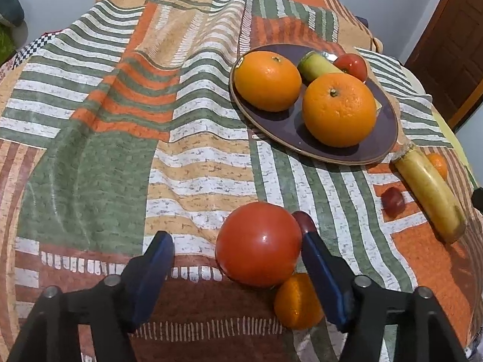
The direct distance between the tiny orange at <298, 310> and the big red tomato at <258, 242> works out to 4.3 centimeters.
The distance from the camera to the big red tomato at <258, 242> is 10.8 centimeters.
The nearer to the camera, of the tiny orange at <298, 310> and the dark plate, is the tiny orange.
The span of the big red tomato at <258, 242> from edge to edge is 4.3 centimeters.
